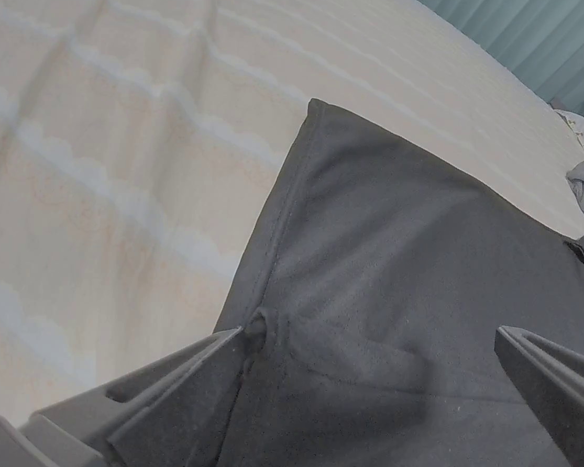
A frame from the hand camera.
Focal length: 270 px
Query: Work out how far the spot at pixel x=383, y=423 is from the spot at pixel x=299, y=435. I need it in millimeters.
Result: Straight line: 40 mm.
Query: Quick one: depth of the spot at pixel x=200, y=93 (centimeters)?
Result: Looks like 18 cm.
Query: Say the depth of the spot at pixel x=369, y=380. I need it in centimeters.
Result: Its depth is about 12 cm.
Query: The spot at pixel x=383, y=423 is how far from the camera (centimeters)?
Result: 11 cm or so.
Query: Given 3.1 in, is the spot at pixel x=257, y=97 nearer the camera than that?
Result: No
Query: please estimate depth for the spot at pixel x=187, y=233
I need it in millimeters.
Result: The depth is 138 mm.
